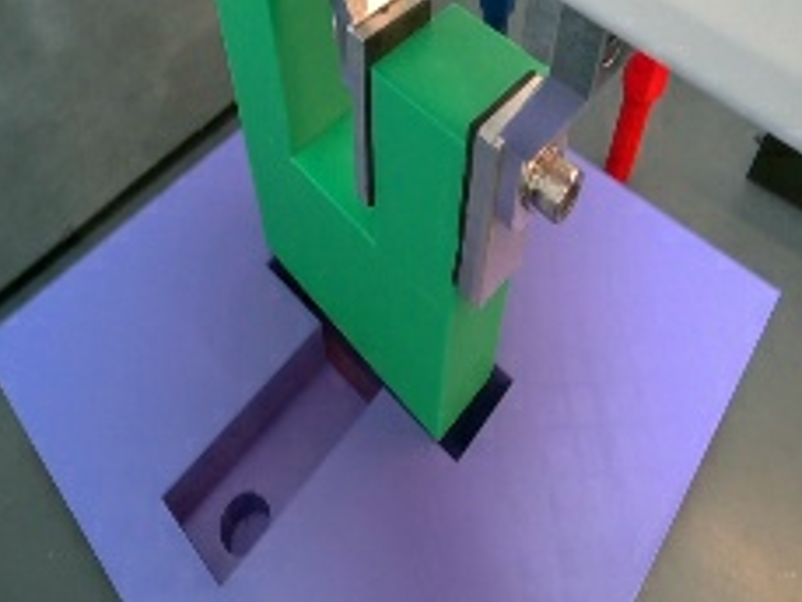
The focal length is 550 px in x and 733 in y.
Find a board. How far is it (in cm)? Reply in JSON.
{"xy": [576, 509], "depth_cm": 18.1}
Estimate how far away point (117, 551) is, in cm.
17.8
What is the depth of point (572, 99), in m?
0.111
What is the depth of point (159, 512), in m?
0.184
